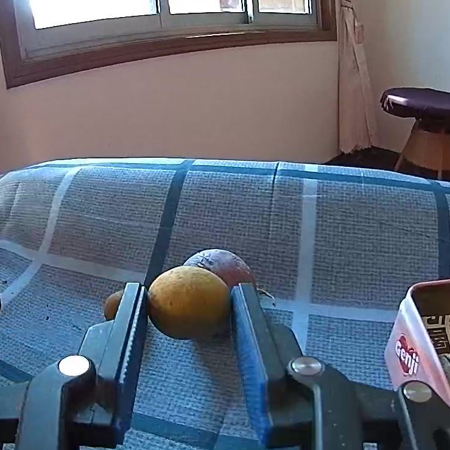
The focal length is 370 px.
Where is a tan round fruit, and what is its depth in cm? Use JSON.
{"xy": [189, 304], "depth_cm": 11.1}
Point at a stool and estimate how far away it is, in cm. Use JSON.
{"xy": [440, 114], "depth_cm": 143.8}
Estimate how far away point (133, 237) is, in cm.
28.3
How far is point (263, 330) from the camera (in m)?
0.089
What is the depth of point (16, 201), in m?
0.336
